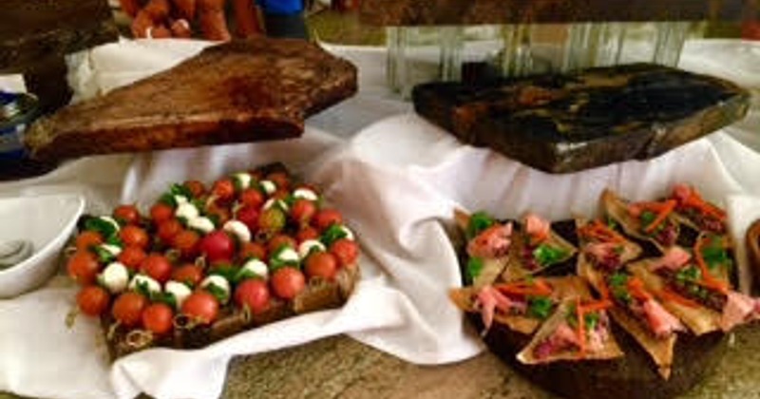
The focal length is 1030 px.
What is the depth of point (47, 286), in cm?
107.7
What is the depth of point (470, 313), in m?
1.03
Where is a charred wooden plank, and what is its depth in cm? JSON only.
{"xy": [583, 115], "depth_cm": 112.1}
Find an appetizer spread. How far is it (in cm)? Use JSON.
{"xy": [212, 261], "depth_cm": 103.3}
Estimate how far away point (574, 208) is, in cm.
117.0
